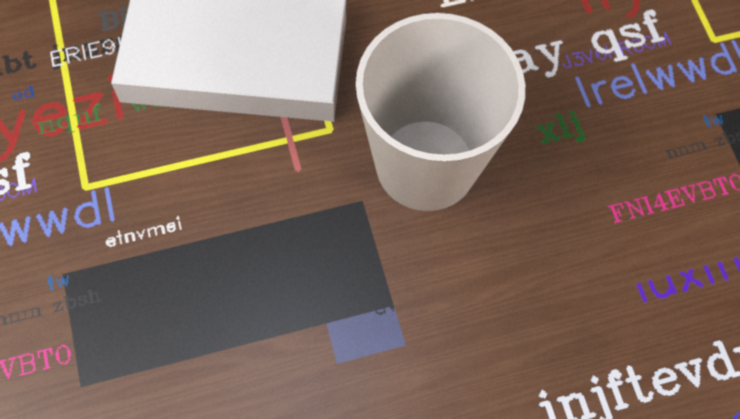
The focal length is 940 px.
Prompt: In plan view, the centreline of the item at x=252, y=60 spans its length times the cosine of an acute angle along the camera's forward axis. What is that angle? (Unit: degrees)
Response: 88 degrees

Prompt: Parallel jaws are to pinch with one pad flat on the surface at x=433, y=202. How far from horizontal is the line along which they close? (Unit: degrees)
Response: 8 degrees

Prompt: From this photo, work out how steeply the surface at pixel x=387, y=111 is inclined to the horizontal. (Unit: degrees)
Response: 82 degrees

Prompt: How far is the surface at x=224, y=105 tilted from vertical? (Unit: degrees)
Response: 0 degrees

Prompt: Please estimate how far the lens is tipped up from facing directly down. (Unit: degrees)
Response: 23 degrees

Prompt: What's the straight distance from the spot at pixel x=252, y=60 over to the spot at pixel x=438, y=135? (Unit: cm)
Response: 11 centimetres

